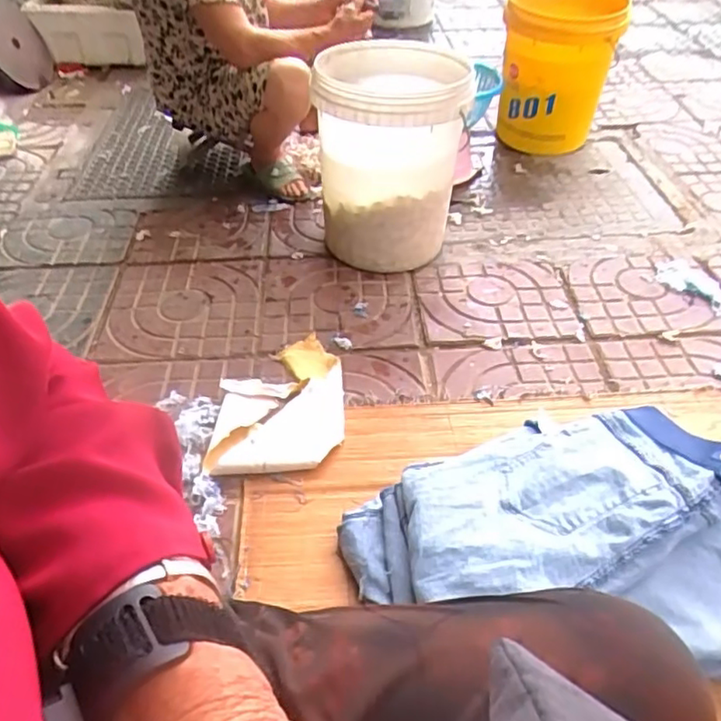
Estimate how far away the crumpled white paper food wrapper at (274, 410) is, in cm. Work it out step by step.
Edge pixels: (309, 334), (309, 469)
Actual span ≈ 22.5 cm
Apparent span = 469 − 334 = 135 px
Focal length ≈ 620 px
Distance = focal length × actual span ÷ apparent span = 620 × 22.5 ÷ 135 = 103.3 cm
